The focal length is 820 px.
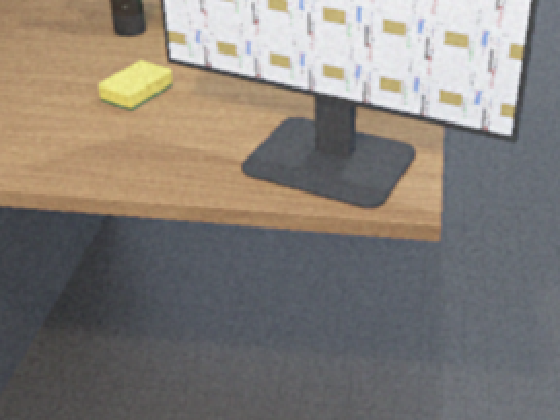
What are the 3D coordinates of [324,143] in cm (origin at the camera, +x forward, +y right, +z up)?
(118.8, 6.4, 9.7)

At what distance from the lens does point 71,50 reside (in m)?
1.505

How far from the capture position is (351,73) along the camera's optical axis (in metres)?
1.086

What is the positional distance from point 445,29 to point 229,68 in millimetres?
337

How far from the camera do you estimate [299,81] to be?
113.4cm

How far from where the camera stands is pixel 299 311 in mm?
2057

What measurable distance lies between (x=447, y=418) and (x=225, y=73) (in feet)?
3.216

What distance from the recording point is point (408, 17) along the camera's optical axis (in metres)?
1.000

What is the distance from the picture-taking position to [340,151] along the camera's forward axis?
1.182m

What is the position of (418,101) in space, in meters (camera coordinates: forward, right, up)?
(1.062, 0.182, 0.142)

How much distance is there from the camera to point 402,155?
118.7 cm

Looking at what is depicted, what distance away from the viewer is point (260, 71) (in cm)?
115.6

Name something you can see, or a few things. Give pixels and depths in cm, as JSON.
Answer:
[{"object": "sponge", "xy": [134, 85], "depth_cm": 133.1}]
